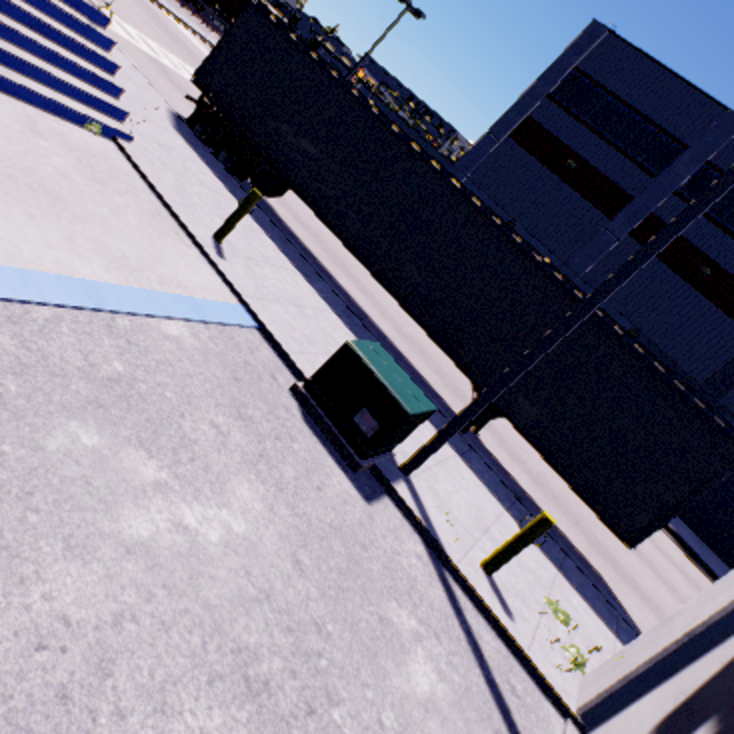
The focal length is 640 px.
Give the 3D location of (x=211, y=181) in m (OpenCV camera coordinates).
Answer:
(-3.66, -4.37, 14.18)

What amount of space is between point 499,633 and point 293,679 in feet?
13.9

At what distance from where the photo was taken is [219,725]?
4536mm

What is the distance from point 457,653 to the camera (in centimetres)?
775

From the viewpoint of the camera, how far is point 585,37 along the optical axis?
32.9 meters

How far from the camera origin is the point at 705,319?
31701 millimetres

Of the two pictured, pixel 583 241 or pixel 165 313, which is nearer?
pixel 165 313

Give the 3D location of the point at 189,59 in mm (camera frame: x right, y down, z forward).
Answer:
(-9129, -15840, 30166)

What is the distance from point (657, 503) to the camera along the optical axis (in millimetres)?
12910

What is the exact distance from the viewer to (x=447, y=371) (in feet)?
64.1

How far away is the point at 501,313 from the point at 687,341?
2167 centimetres

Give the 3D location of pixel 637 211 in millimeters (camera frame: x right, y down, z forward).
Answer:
(12888, -7786, 32316)

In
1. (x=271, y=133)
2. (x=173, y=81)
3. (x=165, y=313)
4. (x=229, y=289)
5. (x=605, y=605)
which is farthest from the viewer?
(x=173, y=81)

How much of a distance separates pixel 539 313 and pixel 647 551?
11488mm

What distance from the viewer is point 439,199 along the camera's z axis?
14213 millimetres

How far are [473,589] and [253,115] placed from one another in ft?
40.9

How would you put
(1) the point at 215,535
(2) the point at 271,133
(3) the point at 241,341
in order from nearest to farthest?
(1) the point at 215,535, (3) the point at 241,341, (2) the point at 271,133

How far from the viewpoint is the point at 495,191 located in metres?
34.8

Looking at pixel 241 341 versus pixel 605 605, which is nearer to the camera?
pixel 241 341

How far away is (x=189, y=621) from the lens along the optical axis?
4.92 meters

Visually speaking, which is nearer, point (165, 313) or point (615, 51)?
point (165, 313)

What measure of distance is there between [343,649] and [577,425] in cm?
845

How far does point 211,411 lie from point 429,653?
134 inches
